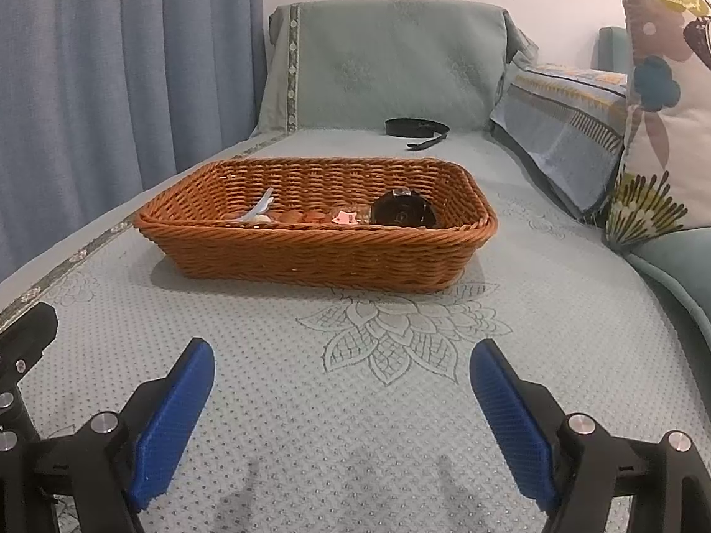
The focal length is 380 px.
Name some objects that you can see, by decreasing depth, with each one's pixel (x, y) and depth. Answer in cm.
1. black belt: [436, 132]; 103.1 cm
2. teal cushion: [614, 54]; 95.0 cm
3. brown wicker basket: [186, 220]; 35.1 cm
4. black round object: [401, 207]; 32.9 cm

